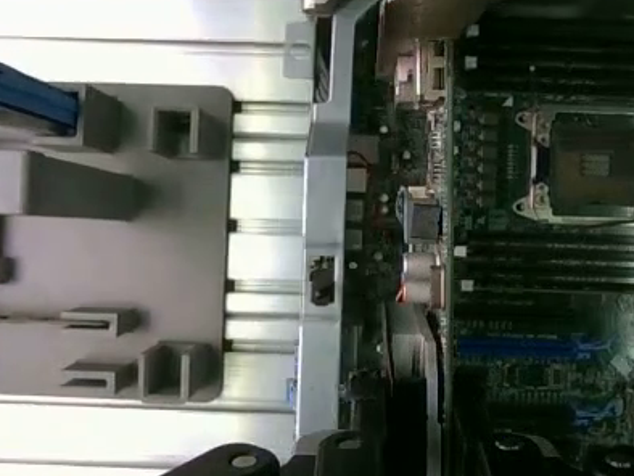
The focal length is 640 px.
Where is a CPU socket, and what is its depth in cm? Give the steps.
Location: (588, 151)
Edges: (587, 221), (589, 109)
Span in pixels = √((589 - 587)² + (221 - 109)²) = 112 px
Actual span ≈ 7.1 cm
Distance = focal length × actual span / span in pixels = 640 × 7.1 / 112 = 40.6 cm
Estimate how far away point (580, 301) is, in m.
0.396
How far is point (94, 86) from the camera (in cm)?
41.8
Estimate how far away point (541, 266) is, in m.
0.396
